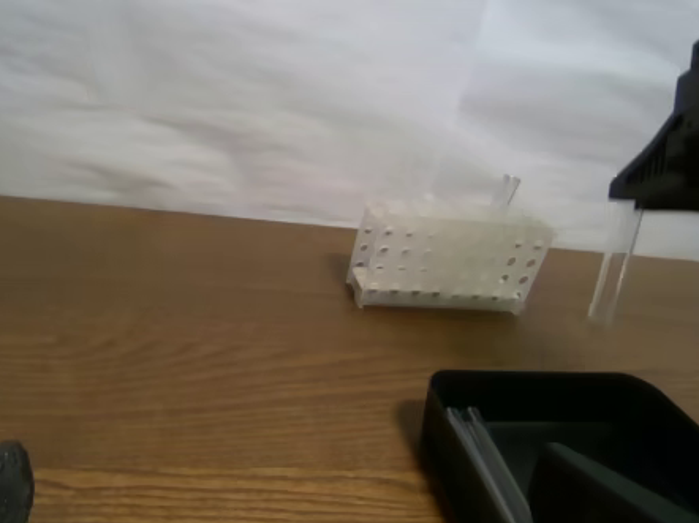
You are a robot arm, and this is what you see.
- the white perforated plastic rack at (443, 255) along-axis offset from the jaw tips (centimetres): 38.6
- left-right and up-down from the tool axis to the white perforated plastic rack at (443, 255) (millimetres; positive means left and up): [-133, -117]
